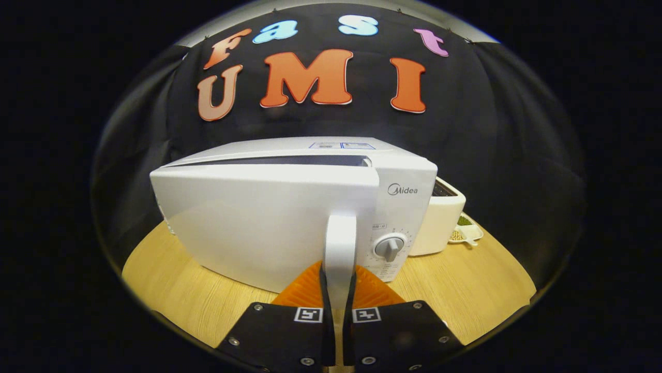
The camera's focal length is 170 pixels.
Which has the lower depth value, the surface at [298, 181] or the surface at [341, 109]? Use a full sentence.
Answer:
Of the surface at [298, 181] and the surface at [341, 109], the shallower in depth is the surface at [298, 181].
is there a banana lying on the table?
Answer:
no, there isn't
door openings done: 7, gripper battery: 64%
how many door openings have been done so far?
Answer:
7 door openings
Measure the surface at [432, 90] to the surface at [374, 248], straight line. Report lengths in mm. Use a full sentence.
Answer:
The real-world distance between the surface at [432, 90] and the surface at [374, 248] is approximately 742 mm.
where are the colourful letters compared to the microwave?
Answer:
above it, on the black backdrop
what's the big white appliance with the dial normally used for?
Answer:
heating up food
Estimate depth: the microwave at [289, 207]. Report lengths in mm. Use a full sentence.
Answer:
From the lens, the microwave at [289, 207] is about 132 mm away.
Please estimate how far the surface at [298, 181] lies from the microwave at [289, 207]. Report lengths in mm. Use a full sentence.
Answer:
distance from the surface at [298, 181] to the microwave at [289, 207] is roughly 28 mm
